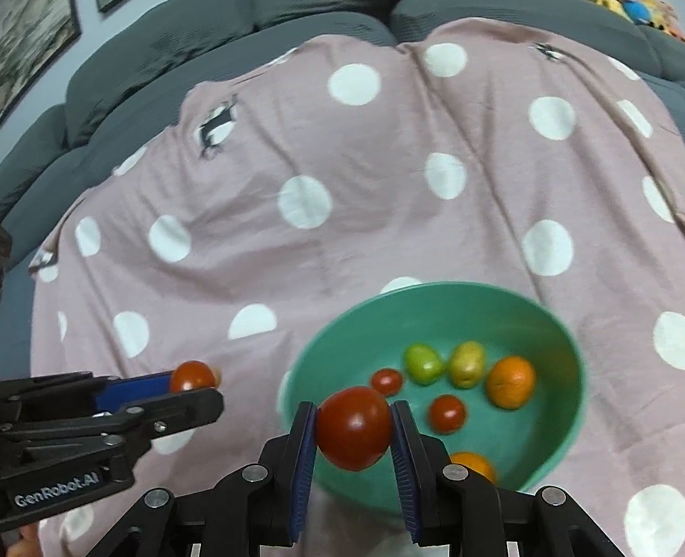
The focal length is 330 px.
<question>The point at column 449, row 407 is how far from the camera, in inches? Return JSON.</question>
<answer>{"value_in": 8.9}</answer>
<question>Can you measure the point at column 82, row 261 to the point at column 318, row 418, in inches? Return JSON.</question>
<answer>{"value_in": 22.0}</answer>
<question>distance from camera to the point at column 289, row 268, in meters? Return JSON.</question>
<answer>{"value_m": 0.444}</answer>
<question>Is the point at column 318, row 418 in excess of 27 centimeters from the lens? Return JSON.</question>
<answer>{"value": false}</answer>
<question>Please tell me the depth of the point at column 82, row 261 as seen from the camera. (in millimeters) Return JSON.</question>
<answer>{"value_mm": 441}</answer>
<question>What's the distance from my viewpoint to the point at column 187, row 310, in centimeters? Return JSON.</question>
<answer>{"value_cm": 45.2}</answer>
